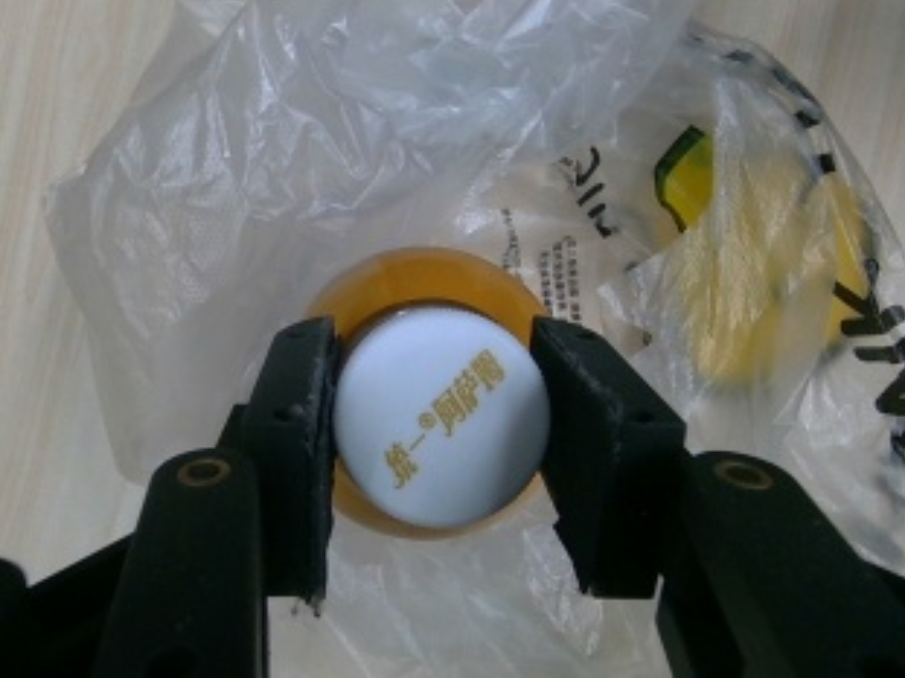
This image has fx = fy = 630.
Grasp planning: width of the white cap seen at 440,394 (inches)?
1.0 inches
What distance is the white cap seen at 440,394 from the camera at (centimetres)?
6.9 centimetres
